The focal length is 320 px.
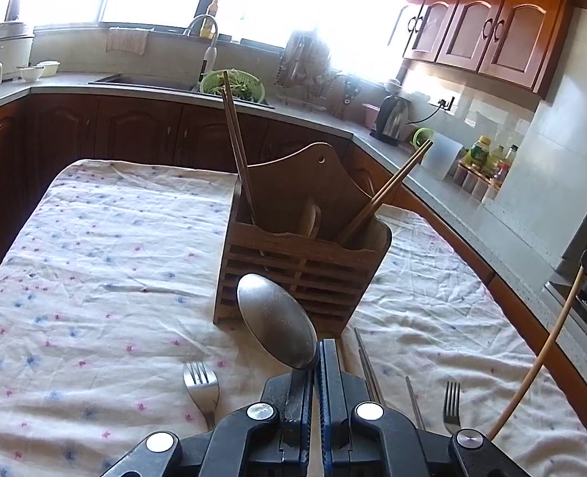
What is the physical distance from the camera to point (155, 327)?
0.284 metres

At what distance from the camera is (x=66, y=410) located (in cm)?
17.8

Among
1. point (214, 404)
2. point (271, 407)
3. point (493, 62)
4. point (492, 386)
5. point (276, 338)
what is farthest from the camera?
point (493, 62)

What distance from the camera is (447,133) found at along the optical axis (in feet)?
4.925

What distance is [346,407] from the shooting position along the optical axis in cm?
7.9

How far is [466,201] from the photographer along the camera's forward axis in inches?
37.26

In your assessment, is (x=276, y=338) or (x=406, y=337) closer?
(x=276, y=338)

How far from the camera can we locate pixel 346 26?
1695 millimetres

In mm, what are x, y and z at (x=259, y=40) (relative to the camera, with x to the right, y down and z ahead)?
(-210, -1156, 1637)

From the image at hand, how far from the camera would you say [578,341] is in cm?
39.5

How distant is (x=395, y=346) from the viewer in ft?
1.179

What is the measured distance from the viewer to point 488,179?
1082 millimetres

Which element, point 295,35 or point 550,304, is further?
point 295,35

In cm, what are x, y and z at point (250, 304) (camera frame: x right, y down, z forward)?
(-1.4, 2.1, 10.1)

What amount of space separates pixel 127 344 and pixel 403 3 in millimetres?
2094

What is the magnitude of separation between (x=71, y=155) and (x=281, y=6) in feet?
4.573

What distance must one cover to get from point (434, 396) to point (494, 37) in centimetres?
128.3

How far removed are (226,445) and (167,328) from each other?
0.251 metres

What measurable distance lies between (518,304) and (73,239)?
2.528 ft

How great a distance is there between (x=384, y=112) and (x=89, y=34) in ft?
5.315

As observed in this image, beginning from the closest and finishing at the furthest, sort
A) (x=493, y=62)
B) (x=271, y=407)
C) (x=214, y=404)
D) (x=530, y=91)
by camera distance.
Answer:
(x=271, y=407) < (x=214, y=404) < (x=530, y=91) < (x=493, y=62)

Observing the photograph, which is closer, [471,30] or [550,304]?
[550,304]

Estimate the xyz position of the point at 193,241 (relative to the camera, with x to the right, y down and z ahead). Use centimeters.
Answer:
(-13.4, 0.2, 42.3)
